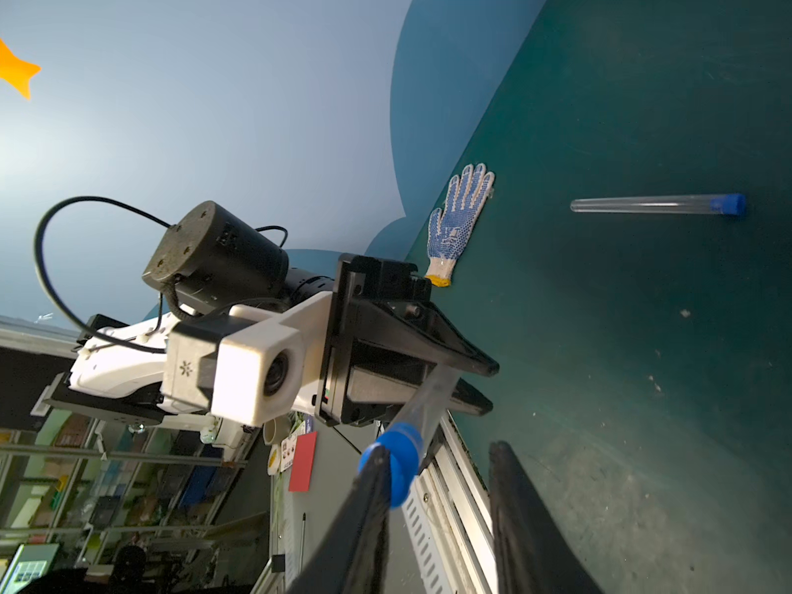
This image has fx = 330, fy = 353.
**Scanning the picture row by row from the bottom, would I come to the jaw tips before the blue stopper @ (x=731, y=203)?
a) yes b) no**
a) yes

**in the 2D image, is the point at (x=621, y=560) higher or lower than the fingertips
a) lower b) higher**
a) lower

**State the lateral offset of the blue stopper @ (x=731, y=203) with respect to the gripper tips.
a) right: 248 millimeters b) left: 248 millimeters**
a) right: 248 millimeters

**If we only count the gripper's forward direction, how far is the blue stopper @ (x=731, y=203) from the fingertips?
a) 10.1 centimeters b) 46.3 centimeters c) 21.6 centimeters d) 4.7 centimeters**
c) 21.6 centimeters

